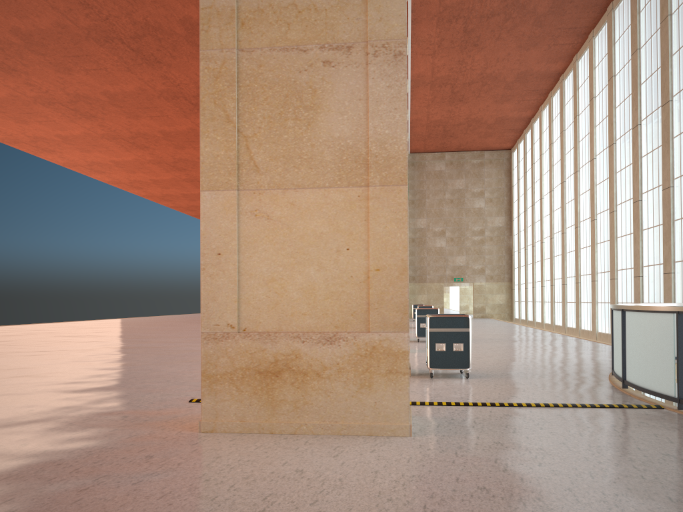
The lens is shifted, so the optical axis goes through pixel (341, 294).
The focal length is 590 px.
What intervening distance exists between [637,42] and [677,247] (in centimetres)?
1041

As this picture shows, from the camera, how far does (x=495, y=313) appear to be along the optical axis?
200 feet

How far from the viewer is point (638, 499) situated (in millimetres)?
5606

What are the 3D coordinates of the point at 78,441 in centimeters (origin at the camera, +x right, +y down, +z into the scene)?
(-360, 201, 806)

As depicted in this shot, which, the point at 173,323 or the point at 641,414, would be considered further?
the point at 173,323

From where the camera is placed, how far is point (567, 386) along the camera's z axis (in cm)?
1290

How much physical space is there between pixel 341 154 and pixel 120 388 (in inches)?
309

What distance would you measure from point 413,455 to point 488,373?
8491mm

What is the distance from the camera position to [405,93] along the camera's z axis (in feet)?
27.3

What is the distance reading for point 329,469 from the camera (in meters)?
6.67

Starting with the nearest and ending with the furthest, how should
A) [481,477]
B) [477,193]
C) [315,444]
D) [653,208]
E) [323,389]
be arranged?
[481,477] < [315,444] < [323,389] < [653,208] < [477,193]

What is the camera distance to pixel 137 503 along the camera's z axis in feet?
18.3

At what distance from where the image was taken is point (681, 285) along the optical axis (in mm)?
23250

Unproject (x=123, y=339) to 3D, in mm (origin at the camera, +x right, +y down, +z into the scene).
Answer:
(-11296, 2293, 30521)

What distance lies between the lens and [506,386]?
42.5 feet

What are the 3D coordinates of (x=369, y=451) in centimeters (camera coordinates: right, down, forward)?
(36, 198, 746)

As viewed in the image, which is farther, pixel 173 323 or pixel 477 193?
pixel 477 193

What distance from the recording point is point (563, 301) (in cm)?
4069

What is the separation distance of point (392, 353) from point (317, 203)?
2402 millimetres

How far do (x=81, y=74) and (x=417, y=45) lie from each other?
2258 cm

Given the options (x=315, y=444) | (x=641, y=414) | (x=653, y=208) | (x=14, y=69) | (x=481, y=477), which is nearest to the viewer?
(x=481, y=477)

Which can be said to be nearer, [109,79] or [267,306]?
[267,306]

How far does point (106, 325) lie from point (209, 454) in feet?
151
